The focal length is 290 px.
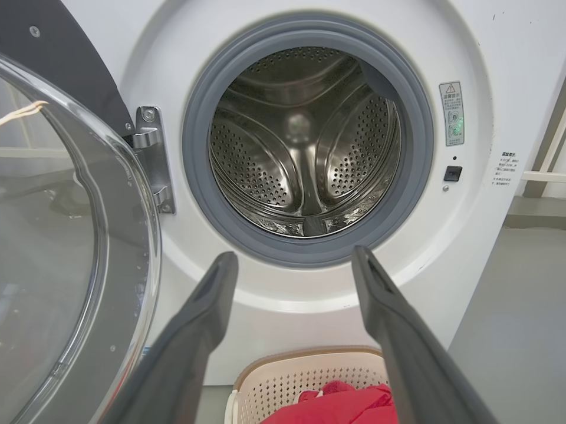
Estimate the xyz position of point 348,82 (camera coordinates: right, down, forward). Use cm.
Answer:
(12.7, -25.2, 54.7)

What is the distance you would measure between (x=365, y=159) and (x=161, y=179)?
0.431 metres

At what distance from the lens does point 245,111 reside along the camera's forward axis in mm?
595

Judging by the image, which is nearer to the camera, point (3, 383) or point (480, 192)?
point (3, 383)

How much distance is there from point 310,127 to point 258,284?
35.9 cm

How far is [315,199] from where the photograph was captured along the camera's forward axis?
27.35 inches

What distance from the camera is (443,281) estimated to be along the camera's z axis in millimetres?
420

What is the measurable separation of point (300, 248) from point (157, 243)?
247 mm

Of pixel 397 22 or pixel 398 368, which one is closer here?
pixel 398 368

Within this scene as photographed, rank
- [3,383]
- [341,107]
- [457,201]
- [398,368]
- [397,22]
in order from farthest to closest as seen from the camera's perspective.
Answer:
[341,107] → [457,201] → [397,22] → [3,383] → [398,368]

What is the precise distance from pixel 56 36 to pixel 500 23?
15.70 inches

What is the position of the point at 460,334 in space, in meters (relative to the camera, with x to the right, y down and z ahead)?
(0.415, 0.290, 0.650)

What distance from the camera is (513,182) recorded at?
0.350 m

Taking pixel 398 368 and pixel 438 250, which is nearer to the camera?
pixel 398 368

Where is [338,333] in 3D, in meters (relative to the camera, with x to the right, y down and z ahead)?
(0.090, 0.197, 0.465)

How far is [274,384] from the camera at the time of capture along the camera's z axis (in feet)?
1.519

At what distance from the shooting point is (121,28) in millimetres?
274

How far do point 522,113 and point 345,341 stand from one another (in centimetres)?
40.8

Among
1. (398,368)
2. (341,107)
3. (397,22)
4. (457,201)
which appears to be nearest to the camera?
(398,368)

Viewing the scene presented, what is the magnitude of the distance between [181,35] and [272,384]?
0.490m

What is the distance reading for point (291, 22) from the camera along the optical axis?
0.285 meters

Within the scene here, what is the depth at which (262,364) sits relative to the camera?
45.0 centimetres

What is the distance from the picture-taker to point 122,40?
10.97 inches
